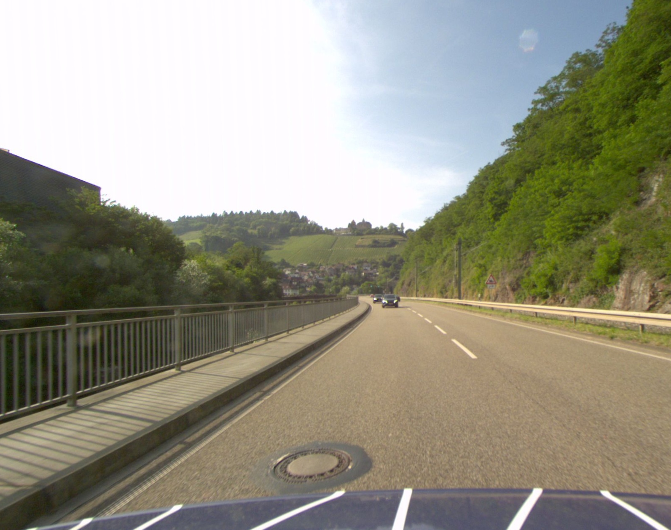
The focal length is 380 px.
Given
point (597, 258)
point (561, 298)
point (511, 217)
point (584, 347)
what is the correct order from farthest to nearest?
point (511, 217) > point (561, 298) > point (597, 258) > point (584, 347)

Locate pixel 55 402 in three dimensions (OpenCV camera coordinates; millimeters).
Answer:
(-3263, 1688, 5240)

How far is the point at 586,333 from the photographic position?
35.3 feet

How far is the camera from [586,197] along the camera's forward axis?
29.2m

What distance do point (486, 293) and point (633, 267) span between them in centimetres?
3421

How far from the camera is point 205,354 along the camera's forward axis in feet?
28.4

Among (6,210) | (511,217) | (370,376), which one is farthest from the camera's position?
(511,217)

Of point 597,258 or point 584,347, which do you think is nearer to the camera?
point 584,347

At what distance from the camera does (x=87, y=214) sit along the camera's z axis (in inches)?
1581

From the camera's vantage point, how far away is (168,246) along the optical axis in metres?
52.3

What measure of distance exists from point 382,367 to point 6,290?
21.8 m

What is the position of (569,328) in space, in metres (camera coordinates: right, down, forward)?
(8.28, 2.20, 12.08)

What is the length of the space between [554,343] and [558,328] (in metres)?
3.99

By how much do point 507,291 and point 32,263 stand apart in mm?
44046

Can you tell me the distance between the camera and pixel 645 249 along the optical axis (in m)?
20.3

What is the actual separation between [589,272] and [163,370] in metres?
29.8

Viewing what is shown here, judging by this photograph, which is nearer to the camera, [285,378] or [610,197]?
[285,378]

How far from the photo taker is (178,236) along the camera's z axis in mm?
51880

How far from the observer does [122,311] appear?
32.3 metres

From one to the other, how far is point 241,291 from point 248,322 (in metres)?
65.5

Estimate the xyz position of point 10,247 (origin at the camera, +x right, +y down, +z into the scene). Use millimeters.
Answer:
(-16241, -704, 23696)

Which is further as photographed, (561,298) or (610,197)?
(561,298)

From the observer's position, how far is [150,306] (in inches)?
1330
